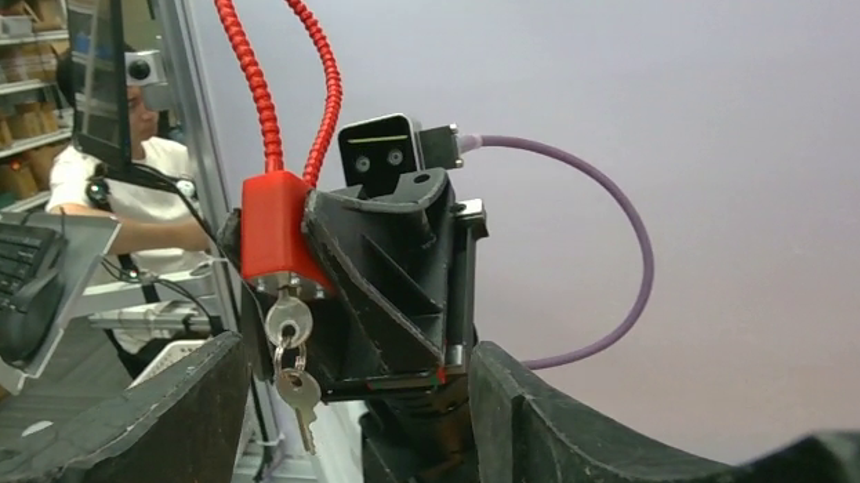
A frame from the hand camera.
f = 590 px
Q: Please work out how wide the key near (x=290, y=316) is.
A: around 0.014 m
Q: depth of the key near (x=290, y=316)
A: around 0.176 m
